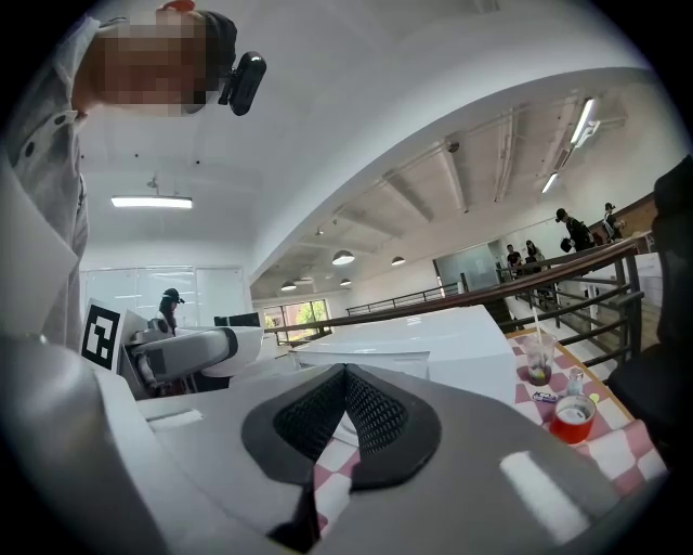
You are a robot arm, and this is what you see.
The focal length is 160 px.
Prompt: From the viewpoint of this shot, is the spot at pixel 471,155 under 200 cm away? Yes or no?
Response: no

